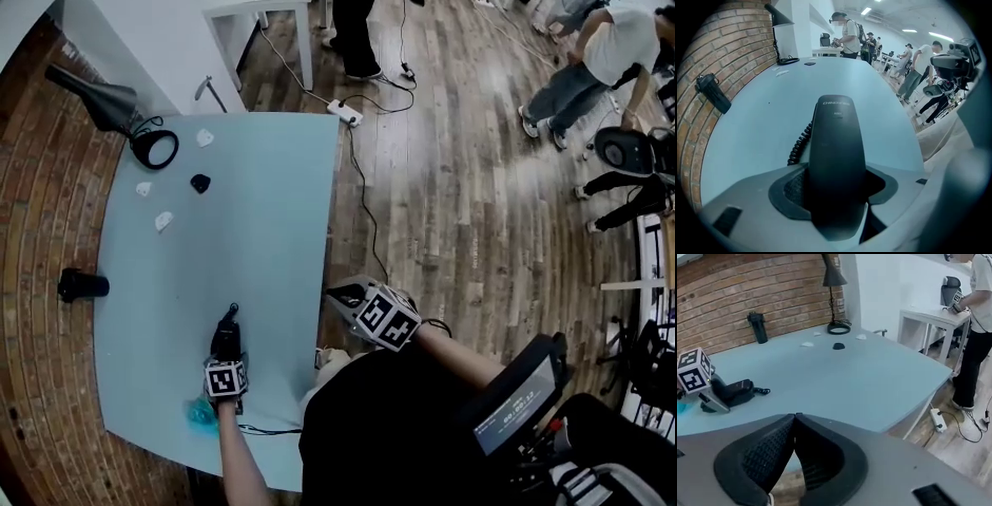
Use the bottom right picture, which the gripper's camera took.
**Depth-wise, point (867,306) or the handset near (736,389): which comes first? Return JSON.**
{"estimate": "handset near (736,389)"}

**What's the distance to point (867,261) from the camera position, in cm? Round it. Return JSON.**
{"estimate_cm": 59}

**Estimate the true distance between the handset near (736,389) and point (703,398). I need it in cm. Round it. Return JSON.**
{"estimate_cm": 9}

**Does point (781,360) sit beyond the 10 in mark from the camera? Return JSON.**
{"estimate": true}

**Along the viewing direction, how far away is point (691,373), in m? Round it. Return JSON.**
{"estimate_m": 0.16}

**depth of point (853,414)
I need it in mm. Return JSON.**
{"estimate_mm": 312}

